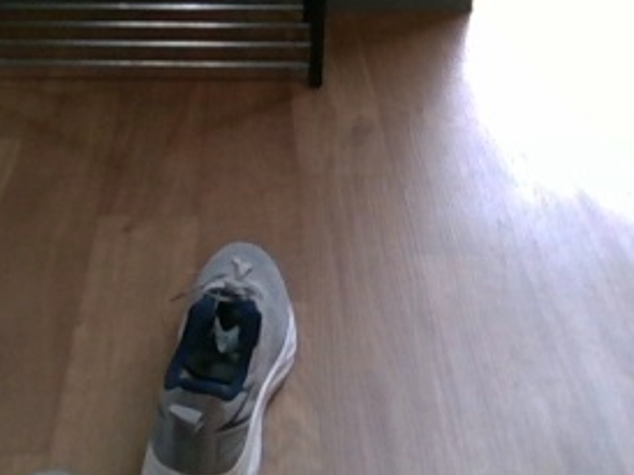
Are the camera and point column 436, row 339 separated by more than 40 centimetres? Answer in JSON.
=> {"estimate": true}
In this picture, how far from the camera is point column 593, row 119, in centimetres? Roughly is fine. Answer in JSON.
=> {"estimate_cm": 115}
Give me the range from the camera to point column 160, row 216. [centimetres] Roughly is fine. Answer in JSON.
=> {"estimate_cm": 94}
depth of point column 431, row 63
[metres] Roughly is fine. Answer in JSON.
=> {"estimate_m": 1.25}
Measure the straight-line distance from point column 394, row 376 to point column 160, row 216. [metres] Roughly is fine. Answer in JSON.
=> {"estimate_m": 0.30}
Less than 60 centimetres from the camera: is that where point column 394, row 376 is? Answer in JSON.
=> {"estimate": false}
